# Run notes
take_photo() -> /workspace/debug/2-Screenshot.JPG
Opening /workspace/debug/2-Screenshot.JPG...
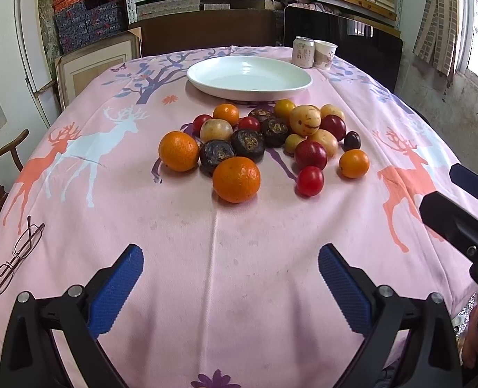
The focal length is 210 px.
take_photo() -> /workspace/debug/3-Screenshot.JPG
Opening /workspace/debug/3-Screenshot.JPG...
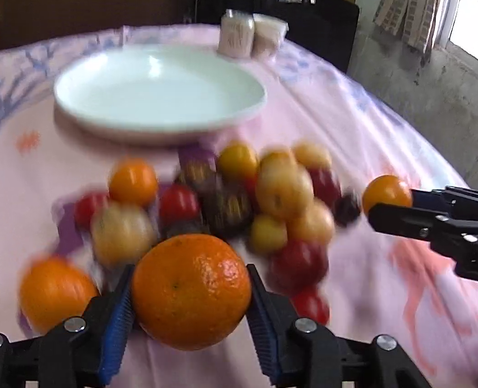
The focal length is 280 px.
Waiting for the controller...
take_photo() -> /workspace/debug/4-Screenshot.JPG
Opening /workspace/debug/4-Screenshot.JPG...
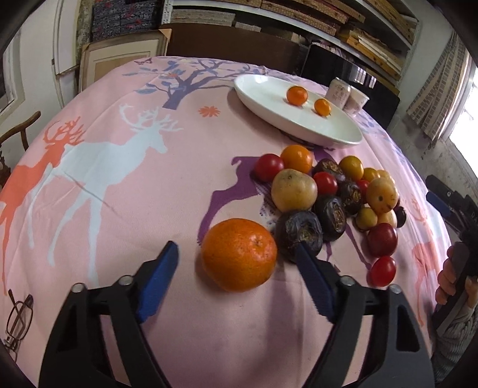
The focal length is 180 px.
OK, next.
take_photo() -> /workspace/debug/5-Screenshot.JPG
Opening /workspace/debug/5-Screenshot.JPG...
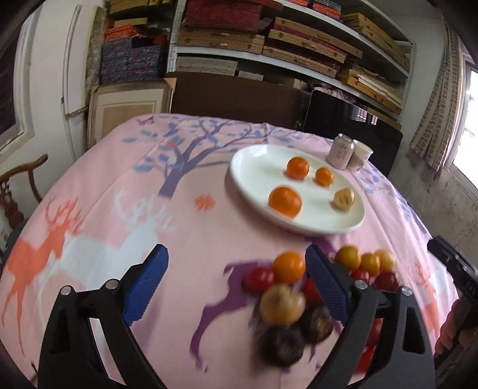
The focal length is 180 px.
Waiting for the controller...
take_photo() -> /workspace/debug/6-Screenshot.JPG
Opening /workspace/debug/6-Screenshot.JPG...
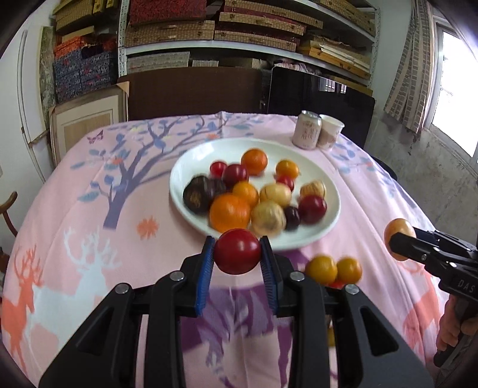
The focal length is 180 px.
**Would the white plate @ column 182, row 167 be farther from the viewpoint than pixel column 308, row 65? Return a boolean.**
false

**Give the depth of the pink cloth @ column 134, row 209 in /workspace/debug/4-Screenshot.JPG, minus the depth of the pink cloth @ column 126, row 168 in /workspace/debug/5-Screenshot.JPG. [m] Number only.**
-0.156

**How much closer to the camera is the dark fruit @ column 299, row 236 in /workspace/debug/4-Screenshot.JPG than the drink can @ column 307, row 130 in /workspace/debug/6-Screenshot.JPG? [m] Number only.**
0.280

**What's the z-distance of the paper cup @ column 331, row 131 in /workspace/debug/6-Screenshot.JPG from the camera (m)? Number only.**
0.408

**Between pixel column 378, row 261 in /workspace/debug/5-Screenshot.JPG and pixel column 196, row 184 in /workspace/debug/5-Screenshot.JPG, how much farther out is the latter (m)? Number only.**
0.108

